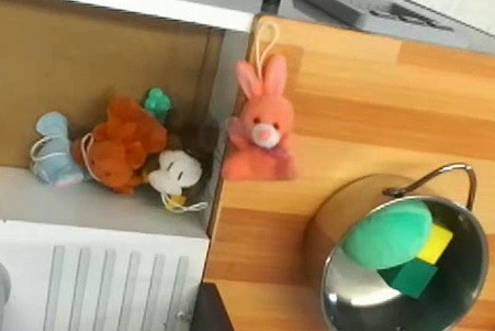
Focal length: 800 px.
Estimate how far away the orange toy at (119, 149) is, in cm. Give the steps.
Physical size ≈ 6.3 cm
Endpoints: (95, 180), (148, 113)
Apparent size = sqrt((148 - 95)^2 + (180 - 113)^2) = 85 px
Distance = focal length * physical size / apparent size = 800 * 6.3 / 85 = 59.3 cm
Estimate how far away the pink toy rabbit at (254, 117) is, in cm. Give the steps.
Physical size ≈ 4.1 cm
Endpoints: (234, 117), (293, 117)
Apparent size = 293 - 234 = 59 px
Distance = focal length * physical size / apparent size = 800 * 4.1 / 59 = 55.6 cm
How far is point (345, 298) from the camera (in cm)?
60.8
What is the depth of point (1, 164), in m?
0.617
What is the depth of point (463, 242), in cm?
59.7
